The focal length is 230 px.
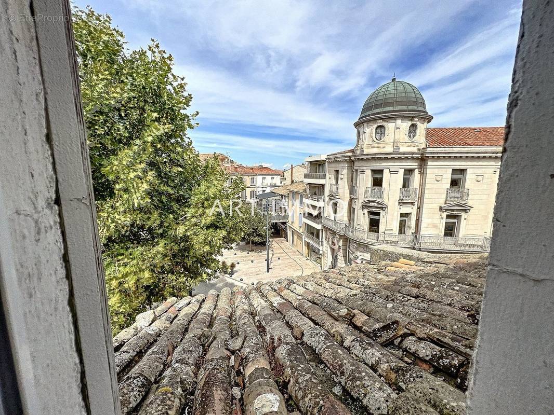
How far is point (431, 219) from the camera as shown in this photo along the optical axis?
49.0 feet

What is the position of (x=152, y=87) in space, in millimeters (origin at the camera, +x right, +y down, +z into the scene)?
(-3044, -2942, 5652)

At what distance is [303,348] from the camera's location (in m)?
2.28

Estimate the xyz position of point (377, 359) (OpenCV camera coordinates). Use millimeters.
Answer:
(802, 1217, 1844)

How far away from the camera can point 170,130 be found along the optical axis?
19.9ft

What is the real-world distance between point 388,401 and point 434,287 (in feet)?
9.38

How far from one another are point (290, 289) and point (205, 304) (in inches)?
63.7

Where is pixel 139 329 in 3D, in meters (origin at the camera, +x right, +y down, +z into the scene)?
(-1.82, 1.62, 3.07)

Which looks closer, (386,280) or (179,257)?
(386,280)

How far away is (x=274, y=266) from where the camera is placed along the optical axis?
19453mm

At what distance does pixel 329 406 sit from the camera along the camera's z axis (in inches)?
54.5

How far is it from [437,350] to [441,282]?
2476 mm

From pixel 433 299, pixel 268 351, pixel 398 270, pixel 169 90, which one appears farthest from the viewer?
pixel 169 90

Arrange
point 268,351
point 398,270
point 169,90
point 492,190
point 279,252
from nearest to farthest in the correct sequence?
point 268,351, point 398,270, point 169,90, point 492,190, point 279,252

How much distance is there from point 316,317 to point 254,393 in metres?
1.50

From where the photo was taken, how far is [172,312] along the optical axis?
3.77 metres

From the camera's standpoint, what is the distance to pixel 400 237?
15359 millimetres

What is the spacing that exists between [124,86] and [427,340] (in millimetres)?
6892

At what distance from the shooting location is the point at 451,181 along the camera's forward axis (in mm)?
14422

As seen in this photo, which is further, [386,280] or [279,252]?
[279,252]

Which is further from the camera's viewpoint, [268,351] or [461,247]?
[461,247]

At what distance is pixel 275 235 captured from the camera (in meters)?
33.1

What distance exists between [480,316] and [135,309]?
22.7 ft
